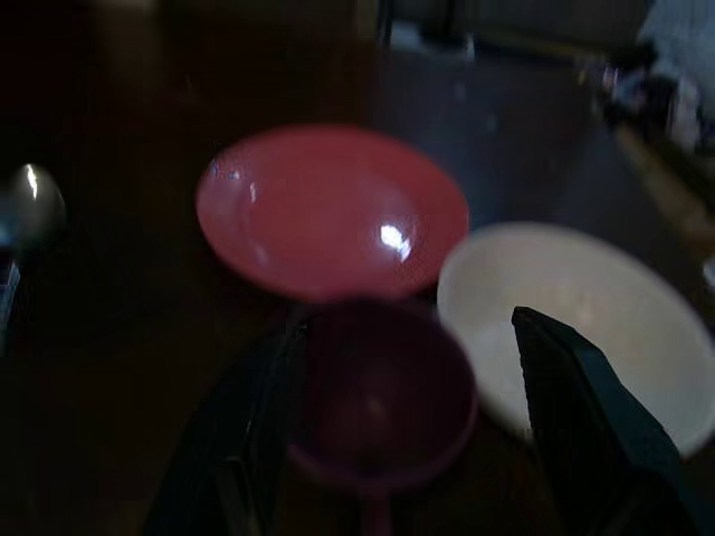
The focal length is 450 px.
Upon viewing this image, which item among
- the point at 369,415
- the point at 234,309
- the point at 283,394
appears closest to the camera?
the point at 283,394

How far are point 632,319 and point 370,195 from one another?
20.9cm

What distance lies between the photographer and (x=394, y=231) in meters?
0.347

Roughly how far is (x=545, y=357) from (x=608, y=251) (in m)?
0.247

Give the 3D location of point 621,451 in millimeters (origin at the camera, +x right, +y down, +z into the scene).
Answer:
(39, 28, 65)

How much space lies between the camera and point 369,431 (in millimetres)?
219

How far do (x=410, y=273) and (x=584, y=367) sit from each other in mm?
228

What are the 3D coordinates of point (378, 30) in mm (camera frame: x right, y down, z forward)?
(52, -555, 1085)

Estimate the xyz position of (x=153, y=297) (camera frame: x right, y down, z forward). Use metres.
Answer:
(-0.124, 0.022, 0.275)

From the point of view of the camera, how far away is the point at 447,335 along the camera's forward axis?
20.8 centimetres

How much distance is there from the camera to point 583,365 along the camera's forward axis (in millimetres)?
80

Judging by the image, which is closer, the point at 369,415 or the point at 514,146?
the point at 369,415

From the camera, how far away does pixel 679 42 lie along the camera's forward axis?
4.200 ft

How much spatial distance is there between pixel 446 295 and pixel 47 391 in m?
0.212

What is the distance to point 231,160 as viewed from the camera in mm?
371

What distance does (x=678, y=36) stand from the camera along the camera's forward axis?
1.290 meters

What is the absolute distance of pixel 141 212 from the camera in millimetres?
328

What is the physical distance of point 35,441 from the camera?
21.0cm

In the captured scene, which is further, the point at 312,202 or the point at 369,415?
the point at 312,202

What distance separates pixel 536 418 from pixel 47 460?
0.218 meters

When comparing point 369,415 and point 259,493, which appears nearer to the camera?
point 259,493

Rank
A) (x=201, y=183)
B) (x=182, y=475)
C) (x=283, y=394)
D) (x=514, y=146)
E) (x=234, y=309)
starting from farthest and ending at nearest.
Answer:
(x=514, y=146), (x=201, y=183), (x=234, y=309), (x=283, y=394), (x=182, y=475)

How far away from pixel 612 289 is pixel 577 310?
2.6 centimetres
